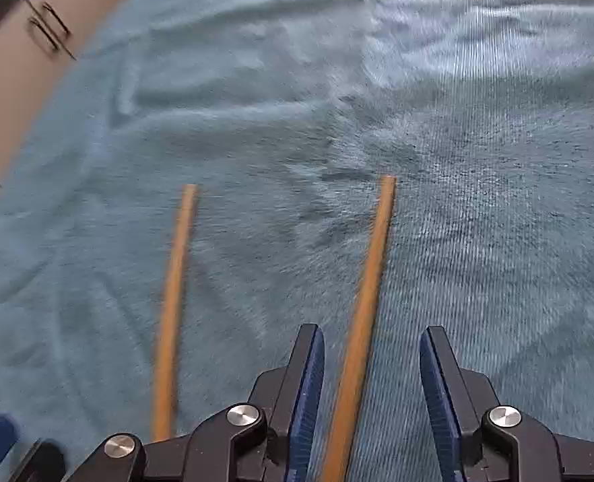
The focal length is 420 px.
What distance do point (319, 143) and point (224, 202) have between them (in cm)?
5.1

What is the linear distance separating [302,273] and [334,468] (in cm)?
7.4

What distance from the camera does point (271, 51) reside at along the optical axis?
0.760 ft

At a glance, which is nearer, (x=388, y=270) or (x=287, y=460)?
(x=287, y=460)

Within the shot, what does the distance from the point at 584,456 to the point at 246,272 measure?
0.138 meters

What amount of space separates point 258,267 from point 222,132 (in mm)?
84

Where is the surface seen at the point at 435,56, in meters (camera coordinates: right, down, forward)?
(0.068, -0.095, 0.188)

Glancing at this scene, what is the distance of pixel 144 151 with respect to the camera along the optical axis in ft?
0.752

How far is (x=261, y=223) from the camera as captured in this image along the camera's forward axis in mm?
178

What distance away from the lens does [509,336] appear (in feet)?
0.404

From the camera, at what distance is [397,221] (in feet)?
0.512

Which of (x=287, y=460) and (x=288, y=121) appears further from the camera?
(x=288, y=121)

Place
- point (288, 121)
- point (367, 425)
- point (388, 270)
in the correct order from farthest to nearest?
1. point (288, 121)
2. point (388, 270)
3. point (367, 425)

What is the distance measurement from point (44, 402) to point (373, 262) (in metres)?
0.186

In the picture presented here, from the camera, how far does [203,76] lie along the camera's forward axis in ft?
0.799

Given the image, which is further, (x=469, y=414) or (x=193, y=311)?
(x=193, y=311)

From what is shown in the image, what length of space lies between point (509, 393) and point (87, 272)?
0.205m

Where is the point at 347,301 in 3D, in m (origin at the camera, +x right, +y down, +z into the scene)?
(0.018, 0.022, 0.149)

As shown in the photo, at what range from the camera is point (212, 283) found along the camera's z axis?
17.3 cm

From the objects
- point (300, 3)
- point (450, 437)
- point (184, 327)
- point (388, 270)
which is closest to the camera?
point (450, 437)

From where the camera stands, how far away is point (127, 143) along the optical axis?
0.784 feet

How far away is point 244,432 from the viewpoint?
0.074m

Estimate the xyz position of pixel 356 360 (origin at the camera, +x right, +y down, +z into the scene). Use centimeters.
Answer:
(2.0, 4.1, 13.7)
